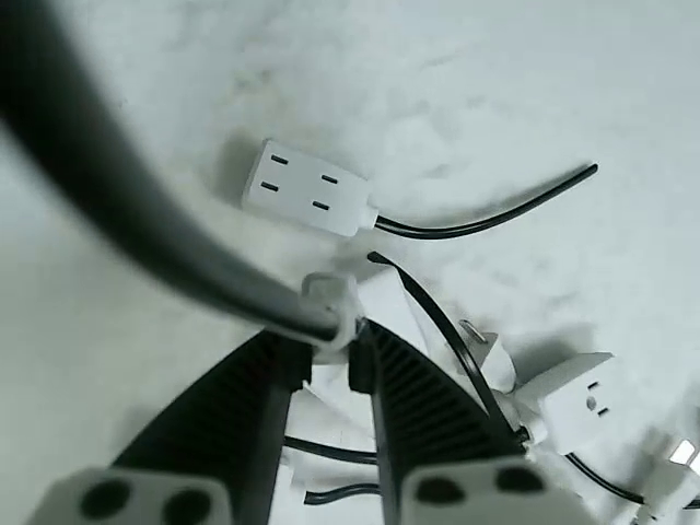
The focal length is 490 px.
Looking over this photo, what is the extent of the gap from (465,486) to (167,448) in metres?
0.050

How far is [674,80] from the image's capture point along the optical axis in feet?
0.904

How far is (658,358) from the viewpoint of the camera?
24.9 cm

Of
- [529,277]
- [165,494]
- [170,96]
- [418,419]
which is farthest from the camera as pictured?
[529,277]

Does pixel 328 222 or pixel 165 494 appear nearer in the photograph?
pixel 165 494

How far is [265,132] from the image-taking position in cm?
21.9

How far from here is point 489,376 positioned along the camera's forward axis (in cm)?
22.5

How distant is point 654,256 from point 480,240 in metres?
0.097

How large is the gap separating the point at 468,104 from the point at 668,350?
160 mm

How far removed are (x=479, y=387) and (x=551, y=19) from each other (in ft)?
0.644

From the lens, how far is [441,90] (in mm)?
242

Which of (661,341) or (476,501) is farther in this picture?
(661,341)

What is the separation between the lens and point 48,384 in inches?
7.40

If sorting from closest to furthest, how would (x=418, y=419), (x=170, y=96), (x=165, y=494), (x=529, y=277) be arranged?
(x=165, y=494)
(x=418, y=419)
(x=170, y=96)
(x=529, y=277)

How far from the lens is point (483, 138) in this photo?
0.244m

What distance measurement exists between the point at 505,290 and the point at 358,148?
97mm

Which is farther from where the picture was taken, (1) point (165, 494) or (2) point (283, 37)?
(2) point (283, 37)

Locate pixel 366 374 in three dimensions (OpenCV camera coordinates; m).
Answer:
(0.002, 0.027, 0.121)

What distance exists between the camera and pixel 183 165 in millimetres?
210

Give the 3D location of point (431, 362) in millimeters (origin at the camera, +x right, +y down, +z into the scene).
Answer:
(16, 23, 114)

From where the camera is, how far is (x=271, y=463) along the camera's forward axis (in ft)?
0.315

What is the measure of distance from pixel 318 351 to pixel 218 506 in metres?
0.060

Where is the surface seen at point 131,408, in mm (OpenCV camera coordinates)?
(-89, 57, 193)
